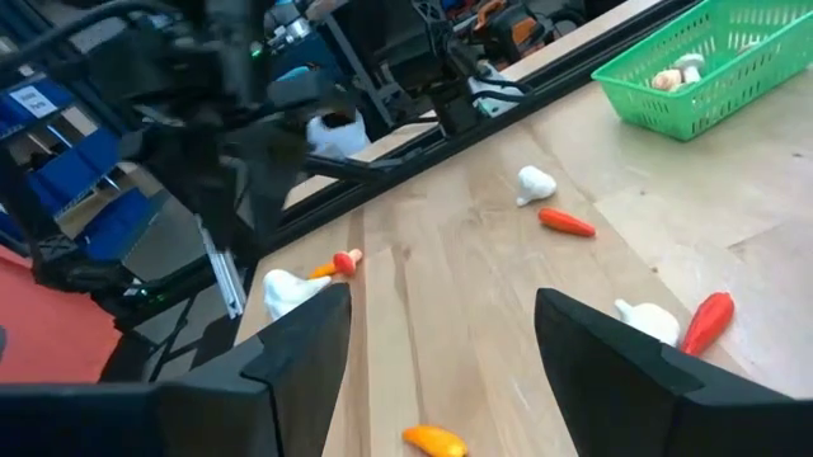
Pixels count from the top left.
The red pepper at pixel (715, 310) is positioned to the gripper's right.
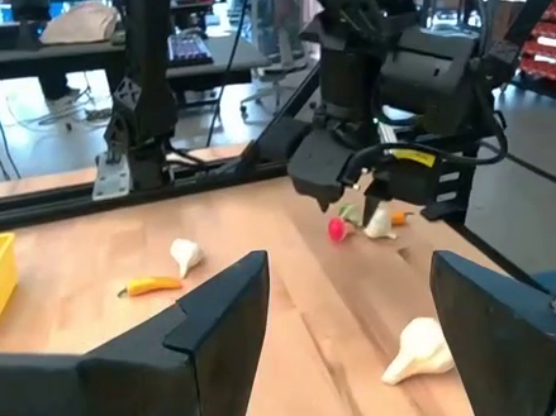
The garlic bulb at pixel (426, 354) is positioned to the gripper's right.
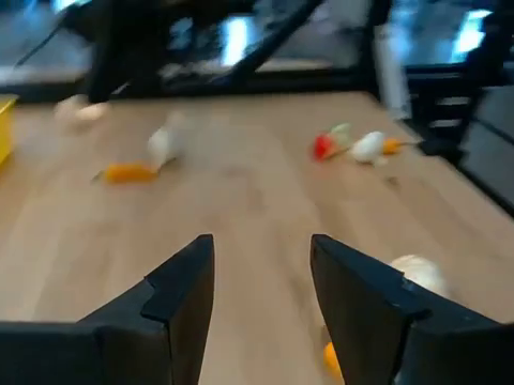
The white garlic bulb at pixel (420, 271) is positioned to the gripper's right.
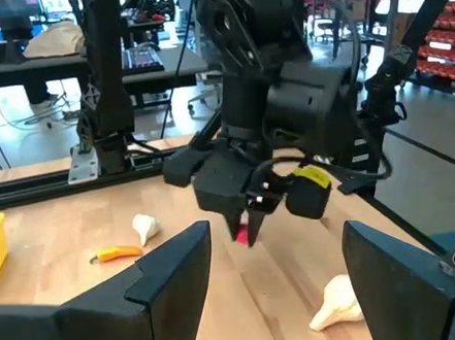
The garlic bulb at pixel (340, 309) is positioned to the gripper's right.
